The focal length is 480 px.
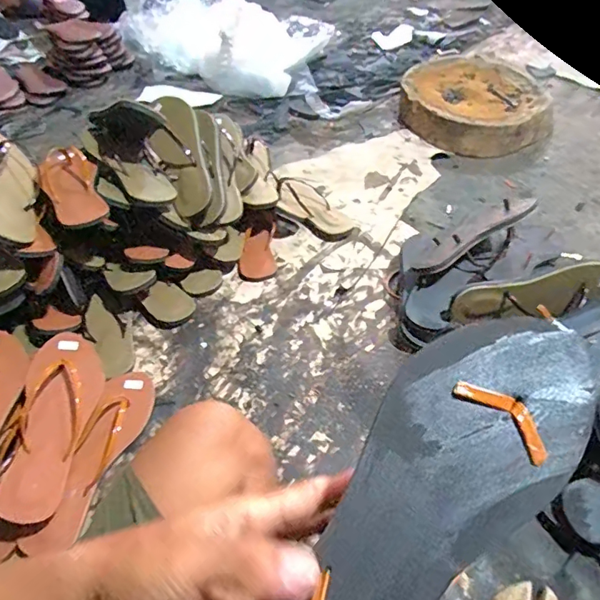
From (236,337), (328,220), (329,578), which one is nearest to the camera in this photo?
(329,578)

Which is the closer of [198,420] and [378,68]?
[198,420]

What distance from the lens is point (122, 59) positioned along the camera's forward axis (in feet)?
4.75

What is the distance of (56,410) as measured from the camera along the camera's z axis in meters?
0.61

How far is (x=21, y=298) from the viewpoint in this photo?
70.7 centimetres

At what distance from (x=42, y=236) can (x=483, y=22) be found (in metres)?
1.76

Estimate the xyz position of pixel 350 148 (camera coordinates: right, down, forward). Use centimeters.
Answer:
(12.2, -36.6, 115.9)

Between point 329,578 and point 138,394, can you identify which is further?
point 138,394

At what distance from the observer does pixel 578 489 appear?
1.809 ft

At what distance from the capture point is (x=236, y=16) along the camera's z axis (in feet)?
4.49

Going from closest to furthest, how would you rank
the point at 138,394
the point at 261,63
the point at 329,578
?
the point at 329,578 < the point at 138,394 < the point at 261,63

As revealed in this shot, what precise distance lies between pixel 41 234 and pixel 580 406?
0.69 meters

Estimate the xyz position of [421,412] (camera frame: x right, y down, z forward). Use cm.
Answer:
(6.5, 6.0, 25.5)

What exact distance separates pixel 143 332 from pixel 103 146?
1.056ft

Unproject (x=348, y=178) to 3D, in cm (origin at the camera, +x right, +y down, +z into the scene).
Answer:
(11.0, -27.2, 107.5)

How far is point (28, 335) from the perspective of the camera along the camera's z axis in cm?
74.5

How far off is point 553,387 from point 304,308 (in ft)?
1.89

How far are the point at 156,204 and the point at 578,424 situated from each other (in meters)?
0.65

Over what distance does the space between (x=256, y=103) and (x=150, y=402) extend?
94.9 cm

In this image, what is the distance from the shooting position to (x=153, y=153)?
32.95 inches

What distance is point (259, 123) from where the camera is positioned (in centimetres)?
122.9

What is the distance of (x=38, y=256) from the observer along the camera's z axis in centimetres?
69.1

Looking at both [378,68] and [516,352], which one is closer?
[516,352]
